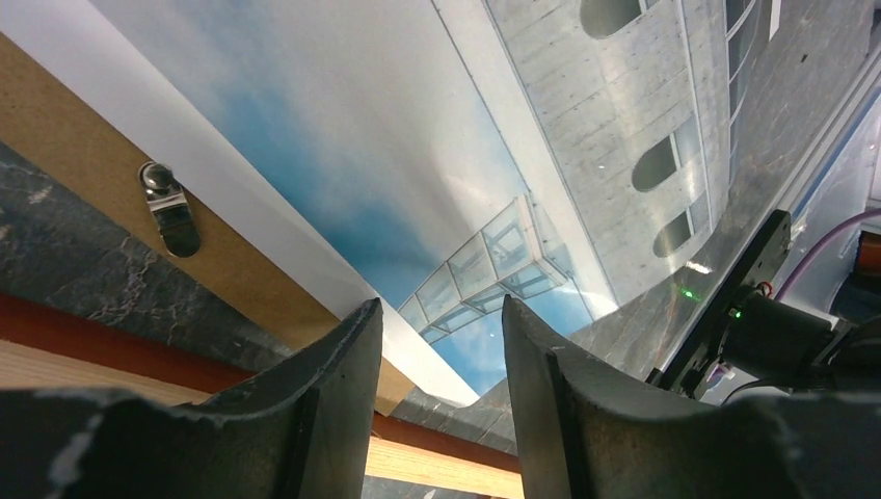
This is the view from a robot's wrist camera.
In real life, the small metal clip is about 0.9 inches long.
